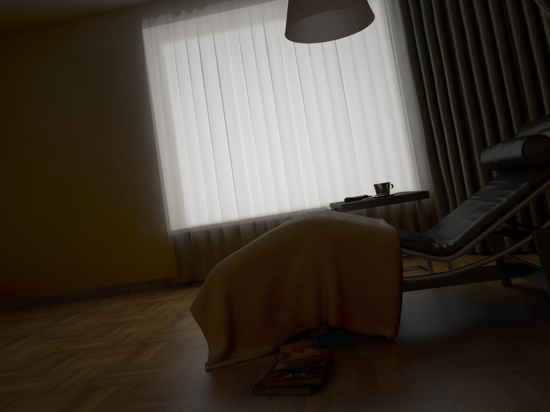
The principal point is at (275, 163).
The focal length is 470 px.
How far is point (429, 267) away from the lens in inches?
113

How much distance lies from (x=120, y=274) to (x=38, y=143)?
4.52ft

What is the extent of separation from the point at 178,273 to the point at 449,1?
2.91 m

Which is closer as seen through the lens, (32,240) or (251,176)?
(251,176)

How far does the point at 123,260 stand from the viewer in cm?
405

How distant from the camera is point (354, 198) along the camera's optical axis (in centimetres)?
288

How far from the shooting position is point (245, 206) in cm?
382

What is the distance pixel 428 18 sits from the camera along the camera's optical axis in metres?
3.44

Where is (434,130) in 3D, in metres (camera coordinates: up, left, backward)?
(0.24, -1.17, -3.48)

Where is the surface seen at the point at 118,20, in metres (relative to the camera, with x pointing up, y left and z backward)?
(1.26, 1.37, -4.16)

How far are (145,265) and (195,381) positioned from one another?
2431 mm

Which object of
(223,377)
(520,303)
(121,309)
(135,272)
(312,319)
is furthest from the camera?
(135,272)

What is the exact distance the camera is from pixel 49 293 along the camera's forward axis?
413cm

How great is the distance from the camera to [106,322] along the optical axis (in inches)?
119

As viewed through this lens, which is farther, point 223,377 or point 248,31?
point 248,31

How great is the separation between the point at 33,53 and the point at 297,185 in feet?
8.76

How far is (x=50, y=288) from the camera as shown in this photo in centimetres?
413

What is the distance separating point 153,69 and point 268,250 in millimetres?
2572

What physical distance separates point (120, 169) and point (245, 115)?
1.20 metres

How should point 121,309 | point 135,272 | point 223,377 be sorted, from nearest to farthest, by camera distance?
point 223,377 < point 121,309 < point 135,272

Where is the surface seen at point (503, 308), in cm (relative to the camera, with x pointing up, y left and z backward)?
(-62, -96, -201)

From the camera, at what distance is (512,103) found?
120 inches

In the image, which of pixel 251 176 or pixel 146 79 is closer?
pixel 251 176
